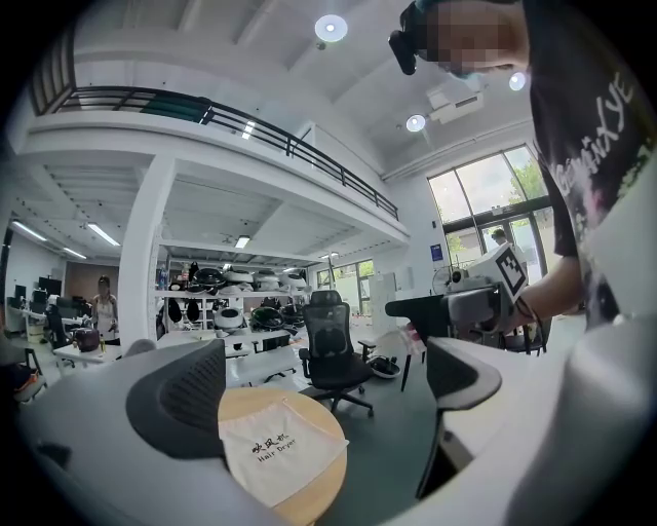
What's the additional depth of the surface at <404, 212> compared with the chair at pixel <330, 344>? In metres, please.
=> 3.10
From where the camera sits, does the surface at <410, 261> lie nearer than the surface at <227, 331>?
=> No.
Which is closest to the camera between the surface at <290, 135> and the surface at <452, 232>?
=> surface at <290, 135>
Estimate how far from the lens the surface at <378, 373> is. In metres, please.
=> 1.67
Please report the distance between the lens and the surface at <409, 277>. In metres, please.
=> 4.27
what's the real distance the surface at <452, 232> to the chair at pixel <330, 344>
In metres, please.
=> 4.47
